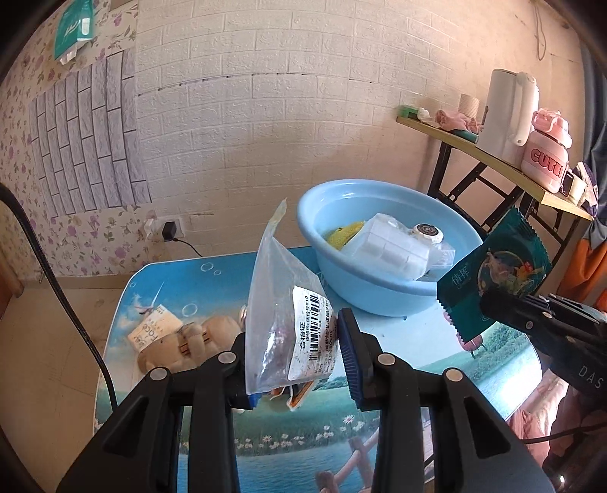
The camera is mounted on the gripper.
How far from the camera would you say the point at (437,380) is, in centimeters? -> 6.6 centimetres
The point at (355,105) — depth, in centimeters? -> 63.5 centimetres
Distance from camera to the point at (484,270): does it exceed 9 centimetres? -> Yep
